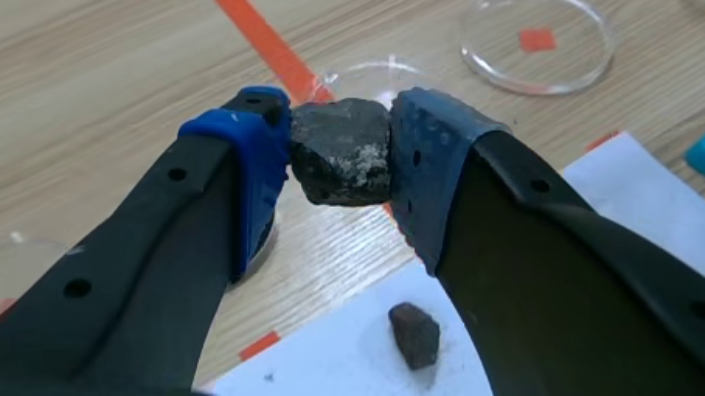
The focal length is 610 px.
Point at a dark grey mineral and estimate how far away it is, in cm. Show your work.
Position in the image: (342, 149)
Edge pixels: (340, 100), (340, 205)
Size in the image = 205 - 100 = 105 px
Physical size ≈ 2.6 cm
Depth = focal length × physical size / size in the image = 610 × 2.6 / 105 = 15.1 cm
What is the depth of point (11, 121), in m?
0.40
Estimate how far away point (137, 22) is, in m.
0.45
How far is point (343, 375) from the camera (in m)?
0.27
